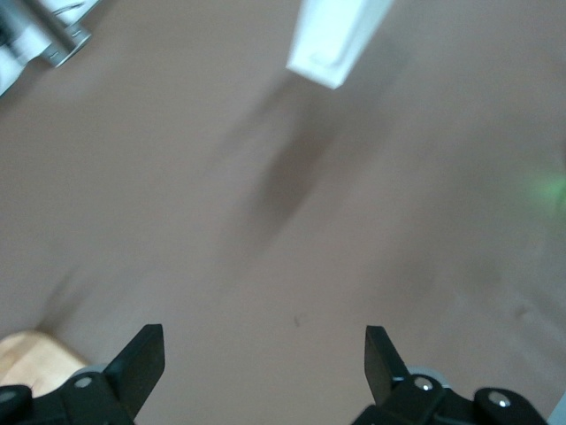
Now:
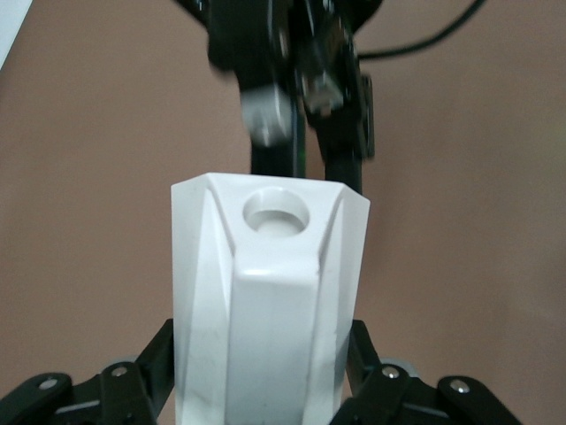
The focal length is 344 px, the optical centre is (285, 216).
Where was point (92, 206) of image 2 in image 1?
[168, 97]
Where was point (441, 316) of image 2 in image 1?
[387, 270]
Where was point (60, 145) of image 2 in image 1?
[160, 43]
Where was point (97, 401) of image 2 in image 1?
on the gripper
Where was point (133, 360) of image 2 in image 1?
on the gripper
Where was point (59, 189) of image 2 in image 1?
[148, 75]
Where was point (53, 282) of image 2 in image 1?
[120, 140]
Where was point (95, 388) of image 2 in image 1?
on the gripper
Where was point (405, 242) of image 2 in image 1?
[382, 209]
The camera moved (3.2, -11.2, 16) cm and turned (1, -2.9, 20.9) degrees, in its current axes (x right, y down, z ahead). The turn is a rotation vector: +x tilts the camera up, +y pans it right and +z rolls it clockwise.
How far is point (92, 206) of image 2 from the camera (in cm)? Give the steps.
Match in image 1: (168, 97)
Lens distortion: small
Corrected for the turn = (168, 97) rotated by (-1, 2.9, -20.9) degrees = (155, 151)
Parallax in x = 155 − 92 = 63 px
Pixels from centre = 155 − 285 = -130 px
Depth = (focal length × move right − pixels from centre × move ahead) ÷ parallax = (344 × 3.2 − (-130) × 16) ÷ 63 = (1100.8 − (-2080)) ÷ 63 = 3180.8 ÷ 63 = 50.5 cm
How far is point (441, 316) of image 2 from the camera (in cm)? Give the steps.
Match in image 1: (387, 270)
Lens distortion: small
Corrected for the turn = (387, 270) rotated by (-1, 2.9, -20.9) degrees = (420, 233)
Parallax in y = 233 − 316 = -83 px
Pixels from centre = 233 − 216 = 17 px
Depth = (focal length × move down − pixels from centre × move ahead) ÷ parallax = (344 × (-11.2) − 17 × 16) ÷ (-83) = (-3852.8 − 272) ÷ (-83) = -4124.8 ÷ (-83) = 49.7 cm
